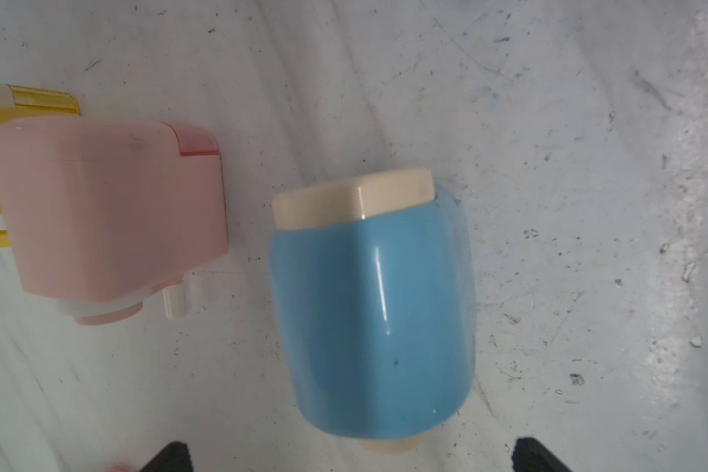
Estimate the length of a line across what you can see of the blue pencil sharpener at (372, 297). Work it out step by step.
True span ≈ 6.3 cm
Endpoints: (348, 179), (401, 438)
Span in pixels = √((401 - 348)² + (438 - 179)²) = 264 px
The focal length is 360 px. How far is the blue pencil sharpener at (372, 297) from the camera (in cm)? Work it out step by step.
Distance = focal length × true span / span in pixels = 360 × 6.3 / 264 = 8.6 cm
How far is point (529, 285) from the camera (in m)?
0.15
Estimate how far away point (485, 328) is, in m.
0.16
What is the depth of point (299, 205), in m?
0.09
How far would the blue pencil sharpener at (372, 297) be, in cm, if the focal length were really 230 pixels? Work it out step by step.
Distance = focal length × true span / span in pixels = 230 × 6.3 / 264 = 5.5 cm
